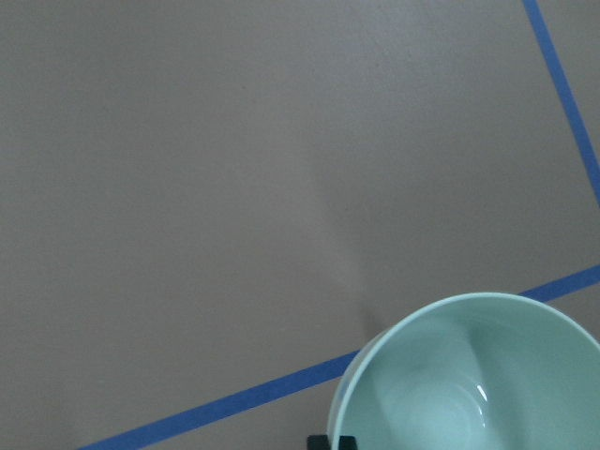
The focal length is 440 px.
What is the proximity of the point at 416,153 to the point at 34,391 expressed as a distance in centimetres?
23.9

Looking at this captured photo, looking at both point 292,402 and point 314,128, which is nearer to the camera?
point 292,402

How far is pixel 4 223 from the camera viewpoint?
0.735 ft

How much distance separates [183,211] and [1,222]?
0.09 metres

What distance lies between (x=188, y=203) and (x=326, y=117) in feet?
0.30

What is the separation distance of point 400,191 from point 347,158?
3.6cm

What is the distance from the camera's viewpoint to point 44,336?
8.60 inches

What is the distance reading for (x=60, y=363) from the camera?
217mm

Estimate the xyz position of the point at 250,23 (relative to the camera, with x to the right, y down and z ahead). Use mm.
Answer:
(-29, -120, 256)

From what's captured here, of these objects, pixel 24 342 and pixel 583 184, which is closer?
pixel 24 342

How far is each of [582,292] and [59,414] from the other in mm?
294

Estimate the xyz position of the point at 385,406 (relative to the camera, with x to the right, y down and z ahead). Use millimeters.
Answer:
(43, 91, 221)

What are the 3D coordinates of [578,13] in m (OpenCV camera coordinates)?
(0.184, -0.141, 0.285)

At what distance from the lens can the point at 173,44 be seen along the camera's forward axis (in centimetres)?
24.9

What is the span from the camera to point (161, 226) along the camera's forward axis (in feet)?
0.77

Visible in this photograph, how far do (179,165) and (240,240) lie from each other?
0.175ft

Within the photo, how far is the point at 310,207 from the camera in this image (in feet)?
0.80

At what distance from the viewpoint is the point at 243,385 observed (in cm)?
22.6

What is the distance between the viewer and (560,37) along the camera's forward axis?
11.07 inches

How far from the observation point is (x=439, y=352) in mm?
222
